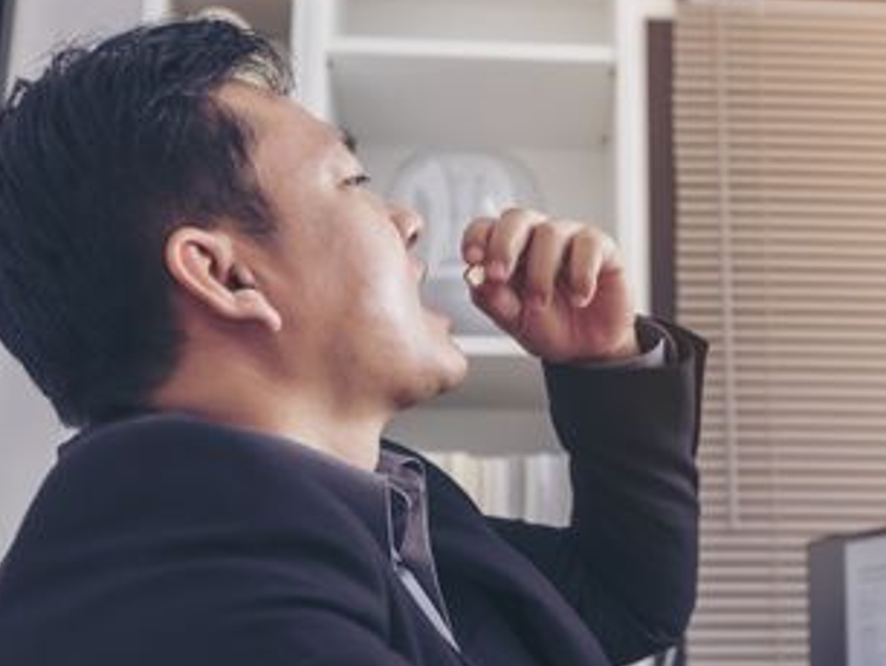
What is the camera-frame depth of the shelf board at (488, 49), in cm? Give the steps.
Edges: (330, 46), (614, 55)
Real span across the view ≈ 36.2 cm
Span in pixels = √((614 - 330)² + (55 - 46)²) = 284 px
Focal length ≈ 1490 px
Distance = focal length · real span / span in pixels = 1490 · 36.2 / 284 = 189.9 cm
